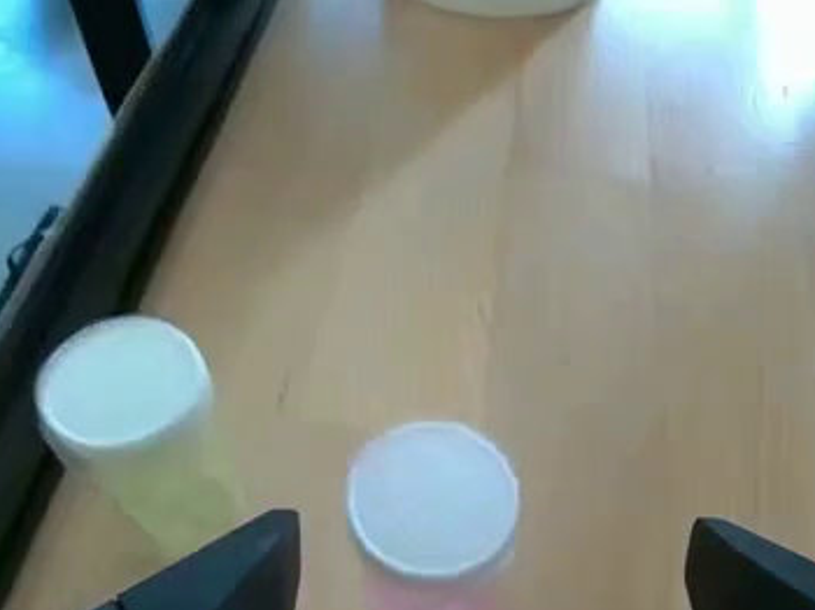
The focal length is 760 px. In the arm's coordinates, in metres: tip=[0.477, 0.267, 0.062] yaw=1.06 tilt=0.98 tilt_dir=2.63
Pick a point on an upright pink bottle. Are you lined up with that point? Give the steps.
Upright pink bottle: pixel (431, 541)
Spot straight below the gripper: (496, 558)
Offset right in the image: about -0.010 m
Offset up in the image: about 0.003 m
Image right, in the arm's axes = (cos(yaw), sin(yaw)) = (cos(1.06), sin(1.06)) = (0.489, 0.872)
Image up, in the arm's axes = (-sin(yaw), cos(yaw)) = (-0.872, 0.489)
Move = offset right * image right + offset up * image up = -0.010 * (0.489, 0.872) + 0.003 * (-0.872, 0.489) = (-0.008, -0.007) m
Goal = tip + move = (0.477, 0.267) + (-0.008, -0.007) = (0.469, 0.260) m
Distance to move = sqrt((-0.008)^2 + (-0.007)^2) = 0.011 m
Lined up (within 0.02 m)? 0.011 < 0.02, so yes
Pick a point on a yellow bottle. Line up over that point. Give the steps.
Yellow bottle: pixel (138, 431)
Spot straight below the gripper: (496, 558)
Offset right in the image: about -0.057 m
Offset up in the image: about 0.021 m
Image right, in the arm's axes = (cos(yaw), sin(yaw)) = (cos(1.06), sin(1.06)) = (0.489, 0.872)
Image up, in the arm's axes = (-sin(yaw), cos(yaw)) = (-0.872, 0.489)
Move = offset right * image right + offset up * image up = -0.057 * (0.489, 0.872) + 0.021 * (-0.872, 0.489) = (-0.046, -0.039) m
Goal = tip + move = (0.477, 0.267) + (-0.046, -0.039) = (0.431, 0.228) m
Distance to move = sqrt((-0.046)^2 + (-0.039)^2) = 0.060 m
Lined up to begin with (within 0.02 m)? 0.060 >= 0.02, so no
